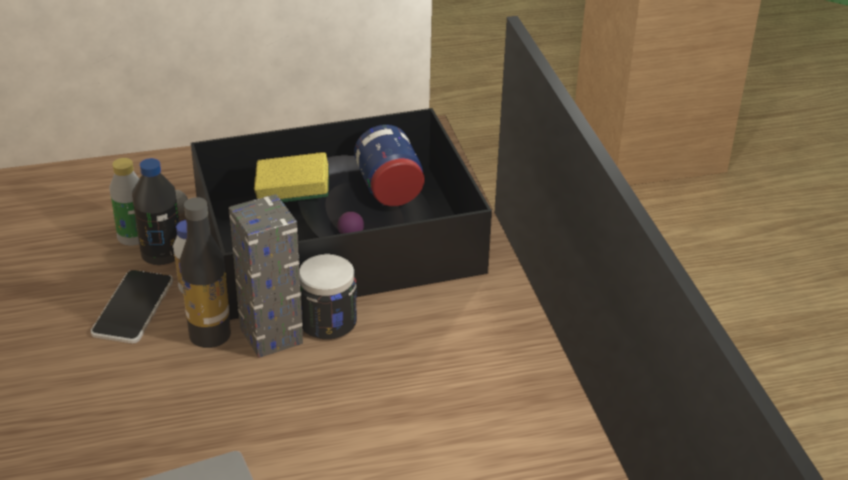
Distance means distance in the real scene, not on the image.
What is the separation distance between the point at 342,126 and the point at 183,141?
1.488 ft

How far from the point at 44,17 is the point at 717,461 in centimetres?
134.2

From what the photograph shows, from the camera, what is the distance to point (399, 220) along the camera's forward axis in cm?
203.1

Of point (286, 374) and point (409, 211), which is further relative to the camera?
point (409, 211)

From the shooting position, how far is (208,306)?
1.77m

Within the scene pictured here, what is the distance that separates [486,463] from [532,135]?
0.72m

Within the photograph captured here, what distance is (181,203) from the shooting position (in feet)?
6.70

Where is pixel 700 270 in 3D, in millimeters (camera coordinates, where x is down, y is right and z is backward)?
(76, 691, -3200)

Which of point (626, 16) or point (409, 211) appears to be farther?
point (626, 16)

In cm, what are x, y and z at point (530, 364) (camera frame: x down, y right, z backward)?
(17.5, 15.0, -180.4)

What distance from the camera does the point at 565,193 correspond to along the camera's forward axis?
6.783 feet

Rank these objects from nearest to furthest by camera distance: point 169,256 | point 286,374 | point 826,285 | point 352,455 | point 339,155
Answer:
point 352,455
point 286,374
point 169,256
point 339,155
point 826,285

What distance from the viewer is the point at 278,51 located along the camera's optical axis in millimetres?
2341

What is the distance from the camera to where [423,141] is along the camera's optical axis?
214.8cm

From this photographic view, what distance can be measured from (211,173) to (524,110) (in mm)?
553

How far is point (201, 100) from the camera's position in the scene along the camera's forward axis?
236.2cm

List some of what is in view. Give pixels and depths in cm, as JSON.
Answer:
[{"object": "jar", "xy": [328, 297], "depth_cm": 178.7}, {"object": "phone", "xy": [132, 306], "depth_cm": 187.5}]

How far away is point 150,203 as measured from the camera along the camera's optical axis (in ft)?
6.22
